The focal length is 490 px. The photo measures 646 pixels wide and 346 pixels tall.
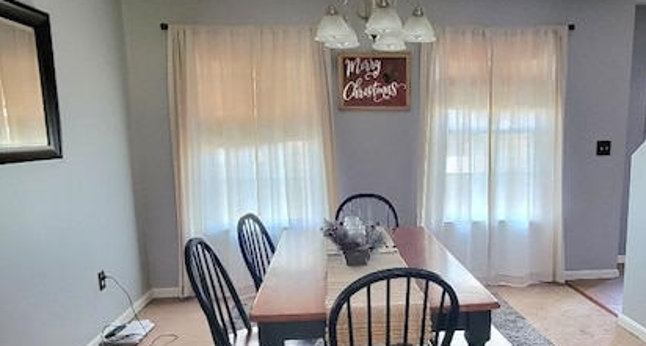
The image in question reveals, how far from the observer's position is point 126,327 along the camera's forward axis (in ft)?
10.1

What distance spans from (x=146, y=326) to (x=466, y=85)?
9.46 feet

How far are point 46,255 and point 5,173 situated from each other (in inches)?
19.7

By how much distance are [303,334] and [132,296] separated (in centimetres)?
229

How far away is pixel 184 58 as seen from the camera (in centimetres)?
359

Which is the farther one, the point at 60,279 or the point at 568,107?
the point at 568,107

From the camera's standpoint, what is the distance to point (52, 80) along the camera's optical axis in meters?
2.55

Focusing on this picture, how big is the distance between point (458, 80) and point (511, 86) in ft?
1.38

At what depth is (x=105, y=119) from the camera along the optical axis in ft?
10.6

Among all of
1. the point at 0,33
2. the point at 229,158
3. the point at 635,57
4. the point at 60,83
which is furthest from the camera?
the point at 635,57

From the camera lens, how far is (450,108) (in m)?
3.77

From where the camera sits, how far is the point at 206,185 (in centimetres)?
367

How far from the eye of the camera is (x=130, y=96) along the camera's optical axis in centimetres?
365

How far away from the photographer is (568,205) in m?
3.99

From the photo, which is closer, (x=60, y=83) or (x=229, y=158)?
(x=60, y=83)

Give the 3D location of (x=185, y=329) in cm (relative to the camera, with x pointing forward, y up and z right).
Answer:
(317, -105, -91)

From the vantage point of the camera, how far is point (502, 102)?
379cm

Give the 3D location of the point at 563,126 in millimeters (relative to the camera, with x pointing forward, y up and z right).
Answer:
(3868, 363, 1898)

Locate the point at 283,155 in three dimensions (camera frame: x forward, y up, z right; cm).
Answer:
(369, 12, -30)

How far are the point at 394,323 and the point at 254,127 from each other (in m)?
2.25

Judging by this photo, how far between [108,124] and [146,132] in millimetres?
427

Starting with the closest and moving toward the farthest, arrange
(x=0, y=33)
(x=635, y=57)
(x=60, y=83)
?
(x=0, y=33) < (x=60, y=83) < (x=635, y=57)
